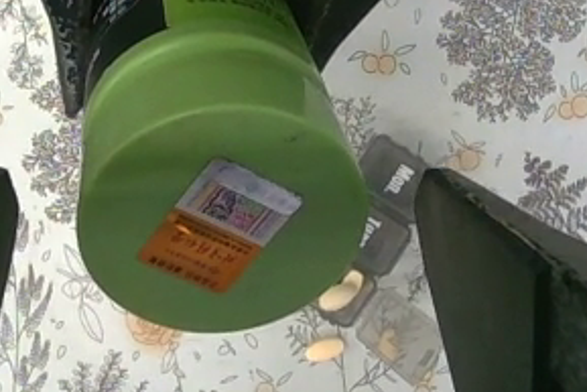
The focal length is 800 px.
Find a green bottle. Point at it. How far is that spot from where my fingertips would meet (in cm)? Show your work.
Where the fingertips would meet: at (209, 193), depth ≈ 14.9 cm
Green bottle: at (222, 187), depth ≈ 13.0 cm
Ahead = object depth − fingertip depth = 13.0 − 14.9 = -1.9 cm
Right of the fingertips ≈ 0.2 cm
Down from the fingertips ≈ -0.3 cm
Total distance = √(ahead² + right² + down²) = √((-1.9)² + 0.2² + (-0.3)²) = 1.9 cm
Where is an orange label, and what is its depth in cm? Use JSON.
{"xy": [185, 248], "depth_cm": 13.6}
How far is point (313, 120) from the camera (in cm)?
12.7
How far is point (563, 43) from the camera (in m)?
0.385
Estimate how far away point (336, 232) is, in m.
0.138
